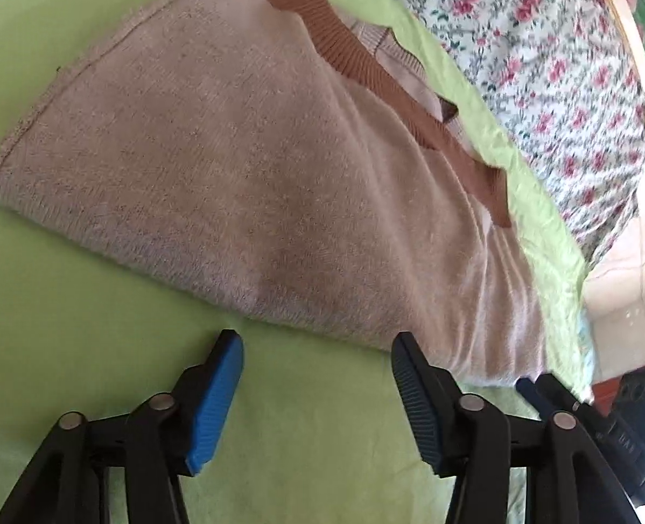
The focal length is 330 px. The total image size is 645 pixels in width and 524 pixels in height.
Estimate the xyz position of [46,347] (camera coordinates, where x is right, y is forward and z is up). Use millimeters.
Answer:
(-77, 67, -25)

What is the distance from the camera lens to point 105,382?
7.6cm

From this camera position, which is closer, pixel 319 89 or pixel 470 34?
pixel 319 89

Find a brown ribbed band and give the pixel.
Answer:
(356, 52)

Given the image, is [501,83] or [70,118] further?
[501,83]

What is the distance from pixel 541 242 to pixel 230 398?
645mm

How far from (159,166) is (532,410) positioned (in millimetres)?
393

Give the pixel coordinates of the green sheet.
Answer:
[28,321]

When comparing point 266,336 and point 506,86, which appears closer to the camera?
point 266,336

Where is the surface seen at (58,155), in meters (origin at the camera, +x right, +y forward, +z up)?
(-0.088, 0.081, 0.035)

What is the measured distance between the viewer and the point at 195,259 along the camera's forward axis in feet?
0.351

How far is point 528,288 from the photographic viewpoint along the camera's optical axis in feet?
1.142

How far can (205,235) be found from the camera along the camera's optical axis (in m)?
0.112

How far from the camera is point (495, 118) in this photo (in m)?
0.488

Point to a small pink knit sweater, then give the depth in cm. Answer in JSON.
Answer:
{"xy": [243, 160], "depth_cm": 12.9}

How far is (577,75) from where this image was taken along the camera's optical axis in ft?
1.307

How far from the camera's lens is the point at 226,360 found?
9.5cm

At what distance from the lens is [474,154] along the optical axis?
1.288ft

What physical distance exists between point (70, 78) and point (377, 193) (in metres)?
0.154

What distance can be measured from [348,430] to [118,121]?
0.154 m
